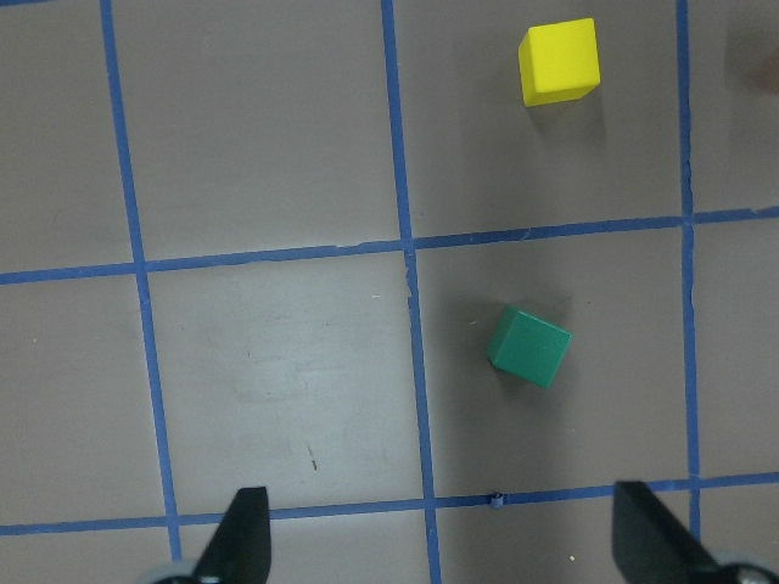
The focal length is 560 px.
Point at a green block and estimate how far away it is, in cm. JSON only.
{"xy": [528, 347], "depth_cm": 44.9}
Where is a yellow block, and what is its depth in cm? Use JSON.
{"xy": [558, 54], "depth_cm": 42.6}
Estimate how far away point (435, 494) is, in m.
0.518
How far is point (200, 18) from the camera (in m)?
0.477
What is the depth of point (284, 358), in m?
0.508
